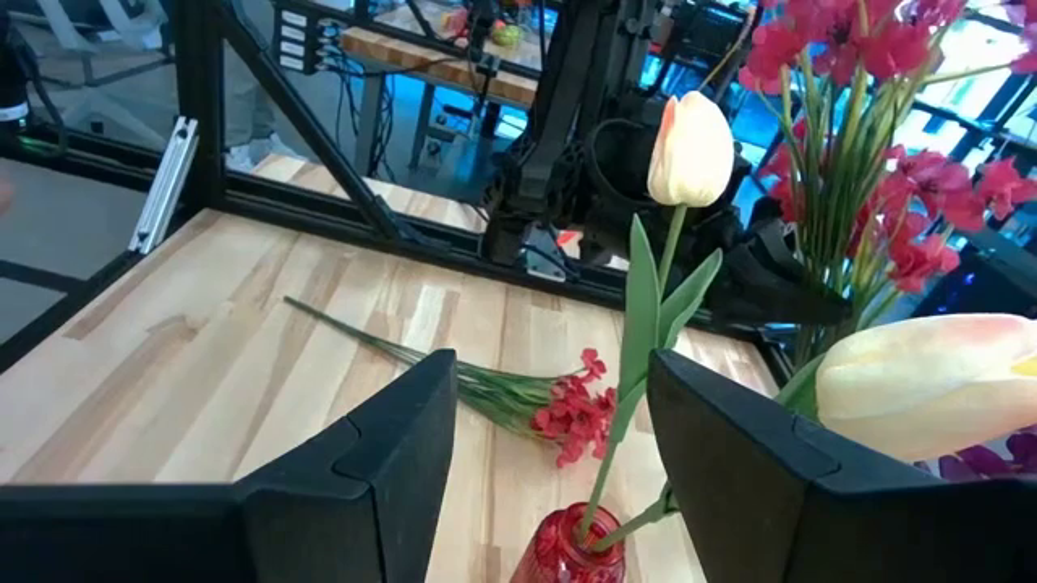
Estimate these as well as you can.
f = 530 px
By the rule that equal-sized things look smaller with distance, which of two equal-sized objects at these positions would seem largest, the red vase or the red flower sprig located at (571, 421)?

the red vase

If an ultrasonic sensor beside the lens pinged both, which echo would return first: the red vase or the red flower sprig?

the red vase

